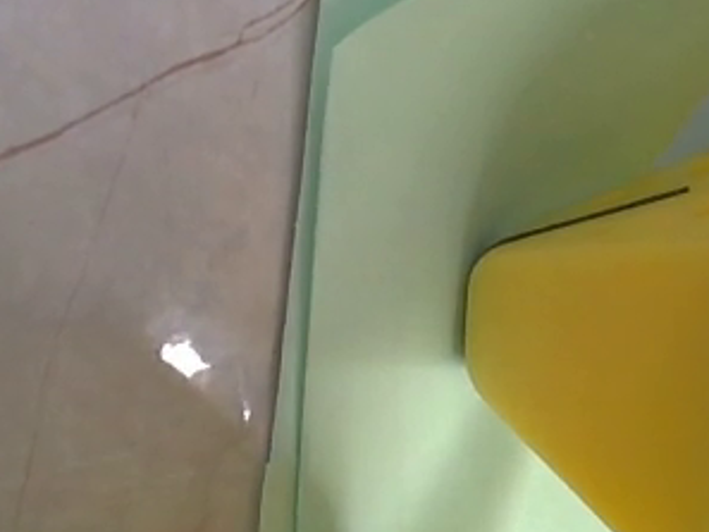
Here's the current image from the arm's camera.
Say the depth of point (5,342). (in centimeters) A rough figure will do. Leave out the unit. 7
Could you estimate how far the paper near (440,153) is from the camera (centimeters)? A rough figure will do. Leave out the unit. 9
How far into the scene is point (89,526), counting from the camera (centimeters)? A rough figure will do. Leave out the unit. 8
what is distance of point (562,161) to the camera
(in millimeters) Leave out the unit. 104
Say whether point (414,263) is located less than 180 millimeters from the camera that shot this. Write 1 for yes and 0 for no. 1
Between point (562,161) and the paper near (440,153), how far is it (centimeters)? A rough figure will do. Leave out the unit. 2
